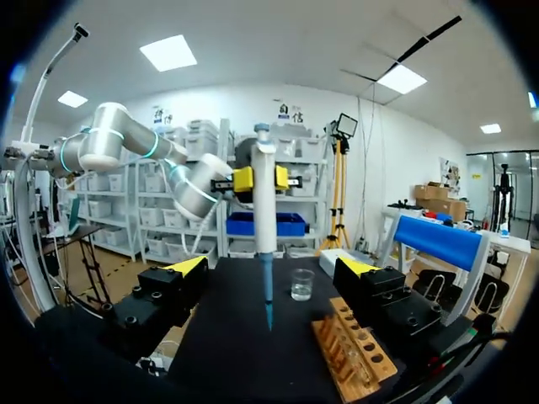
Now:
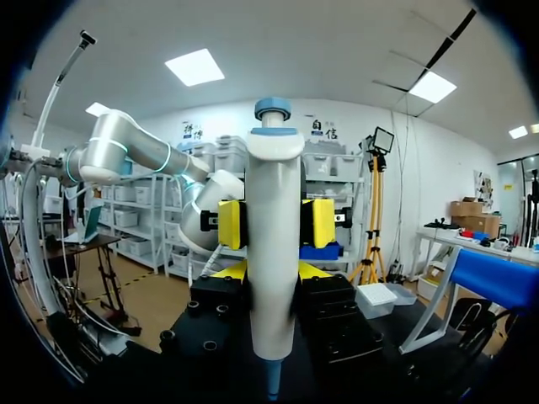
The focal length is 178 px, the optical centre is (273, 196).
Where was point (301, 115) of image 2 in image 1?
[270, 100]
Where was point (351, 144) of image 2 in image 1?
[316, 128]
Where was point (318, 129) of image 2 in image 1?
[285, 112]
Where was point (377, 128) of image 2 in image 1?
[341, 114]
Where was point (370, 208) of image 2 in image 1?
[334, 187]
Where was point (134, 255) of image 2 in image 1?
[110, 245]
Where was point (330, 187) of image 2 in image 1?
[295, 167]
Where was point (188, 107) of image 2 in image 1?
[158, 91]
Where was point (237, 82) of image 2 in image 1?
[209, 68]
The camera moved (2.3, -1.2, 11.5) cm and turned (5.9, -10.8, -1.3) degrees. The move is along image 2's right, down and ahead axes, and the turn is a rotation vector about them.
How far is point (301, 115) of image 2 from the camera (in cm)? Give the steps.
Same point in image 1: (270, 100)
Lens distortion: too large to triangulate
Depth ≈ 231.4 cm
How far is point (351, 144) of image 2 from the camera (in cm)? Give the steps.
Same point in image 1: (316, 128)
Lens distortion: too large to triangulate
Depth ≈ 221.8 cm
